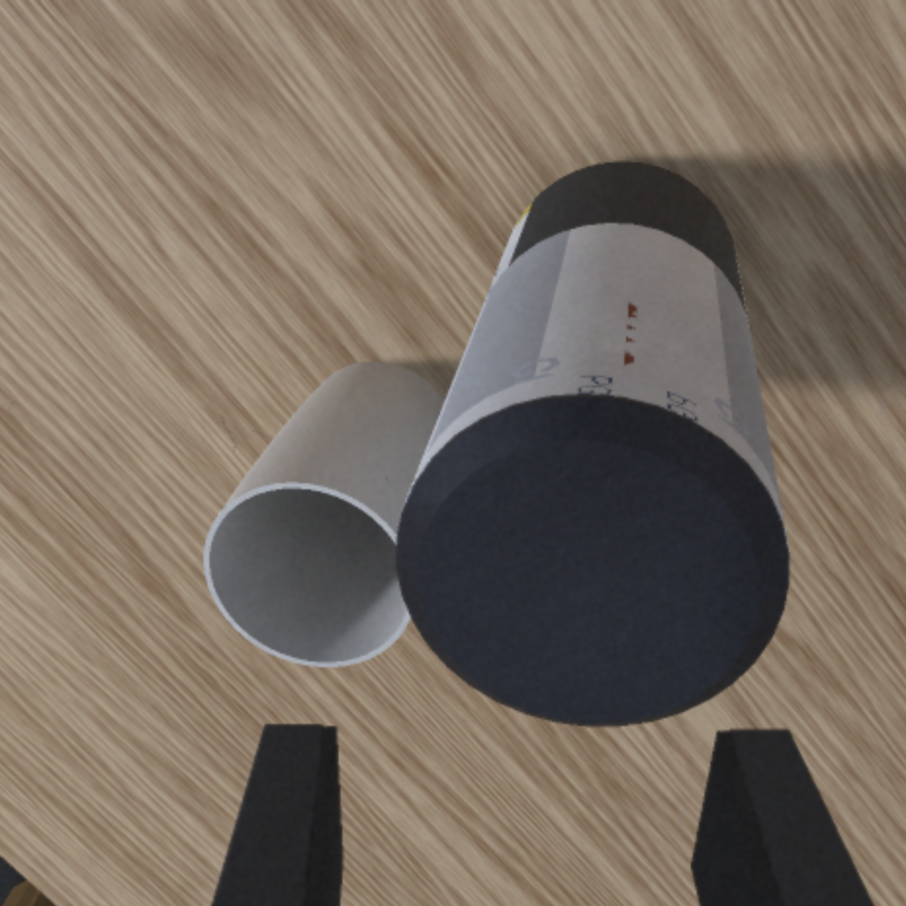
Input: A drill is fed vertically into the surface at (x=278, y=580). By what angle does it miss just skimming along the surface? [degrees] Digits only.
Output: 1
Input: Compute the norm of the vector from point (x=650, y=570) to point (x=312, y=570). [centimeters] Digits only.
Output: 14.0
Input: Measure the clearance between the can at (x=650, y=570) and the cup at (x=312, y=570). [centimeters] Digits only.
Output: 2.5
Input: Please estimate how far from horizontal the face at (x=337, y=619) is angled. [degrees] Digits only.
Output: 89
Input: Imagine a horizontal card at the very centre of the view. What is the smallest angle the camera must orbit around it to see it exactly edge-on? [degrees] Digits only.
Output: 61
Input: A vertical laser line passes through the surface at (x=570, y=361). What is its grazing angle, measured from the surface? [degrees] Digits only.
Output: 0
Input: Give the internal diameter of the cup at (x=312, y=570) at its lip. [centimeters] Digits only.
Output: 4.3
